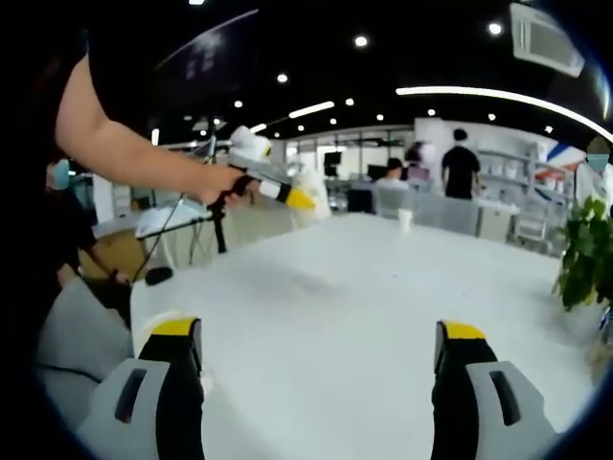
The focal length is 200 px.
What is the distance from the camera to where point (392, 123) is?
15.213 feet

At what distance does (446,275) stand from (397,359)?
340 mm

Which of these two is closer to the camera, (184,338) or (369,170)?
(184,338)

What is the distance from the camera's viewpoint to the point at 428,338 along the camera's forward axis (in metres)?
0.278

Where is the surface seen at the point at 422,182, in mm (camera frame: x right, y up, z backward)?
(1551, 744, -2606)

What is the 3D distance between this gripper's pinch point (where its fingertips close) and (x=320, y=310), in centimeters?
26.9

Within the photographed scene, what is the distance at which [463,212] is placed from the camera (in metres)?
0.835

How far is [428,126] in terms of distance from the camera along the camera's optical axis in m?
3.905

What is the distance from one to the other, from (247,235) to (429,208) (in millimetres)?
3056

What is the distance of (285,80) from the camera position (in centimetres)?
245.8

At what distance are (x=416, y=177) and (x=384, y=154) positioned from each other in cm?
295.7

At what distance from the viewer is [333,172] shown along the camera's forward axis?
489.5cm

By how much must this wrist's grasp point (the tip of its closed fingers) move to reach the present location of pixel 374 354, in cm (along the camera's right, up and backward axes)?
(8.0, -13.2, -13.9)

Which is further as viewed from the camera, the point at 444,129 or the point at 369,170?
the point at 369,170

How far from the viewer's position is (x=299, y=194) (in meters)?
0.334

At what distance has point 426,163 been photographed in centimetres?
261.9

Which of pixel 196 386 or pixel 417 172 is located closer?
pixel 196 386

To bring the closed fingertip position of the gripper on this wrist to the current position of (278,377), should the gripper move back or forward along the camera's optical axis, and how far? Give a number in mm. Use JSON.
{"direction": "forward", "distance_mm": 102}

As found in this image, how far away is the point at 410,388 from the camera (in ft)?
0.632

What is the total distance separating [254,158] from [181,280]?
40.3 cm

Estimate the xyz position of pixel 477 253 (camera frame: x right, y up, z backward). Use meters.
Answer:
(0.617, -0.076, -0.596)

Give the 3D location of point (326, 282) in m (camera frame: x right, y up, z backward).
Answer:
(0.024, -0.118, -0.484)

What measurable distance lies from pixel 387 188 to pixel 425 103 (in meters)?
3.331

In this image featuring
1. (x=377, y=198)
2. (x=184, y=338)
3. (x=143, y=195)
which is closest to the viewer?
(x=184, y=338)

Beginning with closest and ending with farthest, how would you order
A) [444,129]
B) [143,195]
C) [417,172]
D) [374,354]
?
[374,354]
[417,172]
[444,129]
[143,195]

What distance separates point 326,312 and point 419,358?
197mm

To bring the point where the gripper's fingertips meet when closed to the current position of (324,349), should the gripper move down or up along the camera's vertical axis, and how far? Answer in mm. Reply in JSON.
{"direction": "down", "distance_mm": 127}
